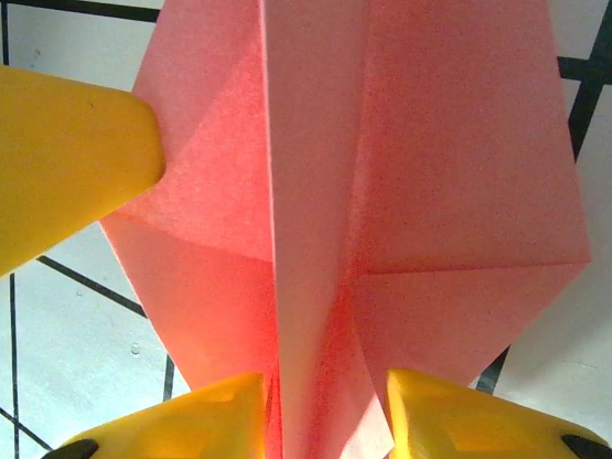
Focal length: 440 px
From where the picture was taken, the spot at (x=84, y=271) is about 17.4cm away.
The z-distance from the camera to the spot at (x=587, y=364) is 9.3cm.
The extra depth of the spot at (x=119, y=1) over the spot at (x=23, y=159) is 7.8cm.
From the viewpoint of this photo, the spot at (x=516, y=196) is 9.3cm away.
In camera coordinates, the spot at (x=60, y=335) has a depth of 19.2cm.
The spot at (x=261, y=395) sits 8.8cm from the camera.
